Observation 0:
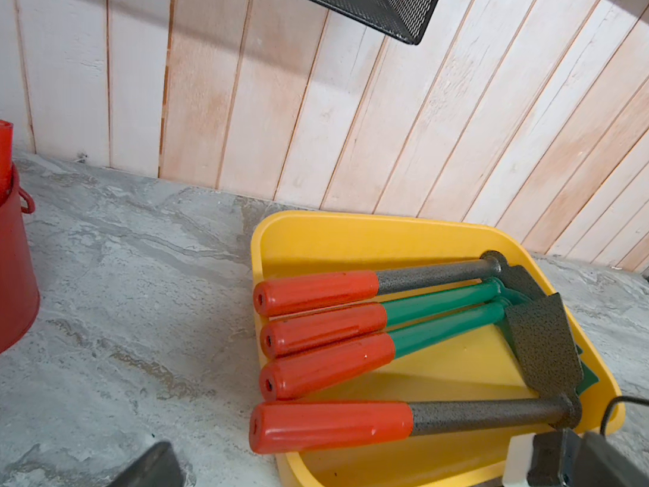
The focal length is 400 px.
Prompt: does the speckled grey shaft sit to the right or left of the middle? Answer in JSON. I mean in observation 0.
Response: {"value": "right"}

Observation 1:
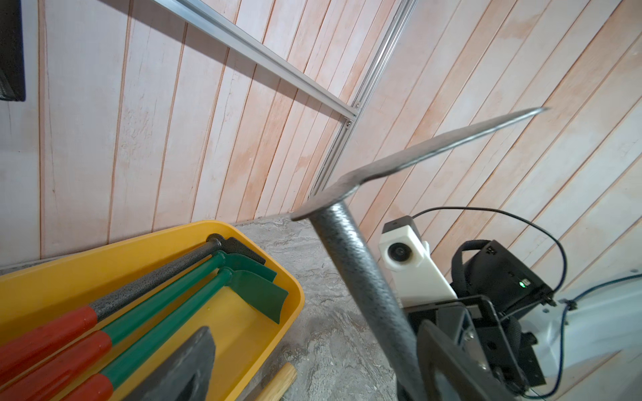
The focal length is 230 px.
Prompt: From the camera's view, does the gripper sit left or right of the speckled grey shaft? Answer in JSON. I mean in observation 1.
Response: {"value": "right"}

